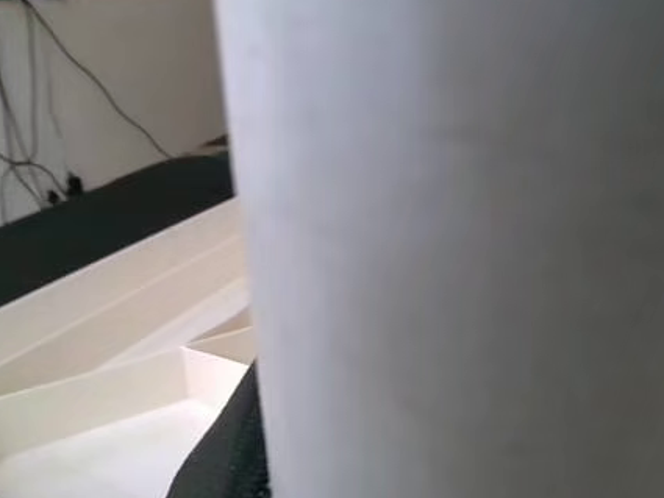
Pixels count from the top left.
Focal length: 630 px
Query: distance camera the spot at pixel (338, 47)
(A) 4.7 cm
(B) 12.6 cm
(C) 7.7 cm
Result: A
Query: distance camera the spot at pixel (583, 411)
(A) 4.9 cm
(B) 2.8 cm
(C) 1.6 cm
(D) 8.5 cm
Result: A
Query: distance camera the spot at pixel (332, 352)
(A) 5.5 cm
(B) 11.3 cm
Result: A
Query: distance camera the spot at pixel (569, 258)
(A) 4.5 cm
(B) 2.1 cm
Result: A
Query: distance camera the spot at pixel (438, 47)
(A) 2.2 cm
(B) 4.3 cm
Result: B
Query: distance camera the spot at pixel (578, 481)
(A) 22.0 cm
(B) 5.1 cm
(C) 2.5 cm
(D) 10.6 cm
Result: B
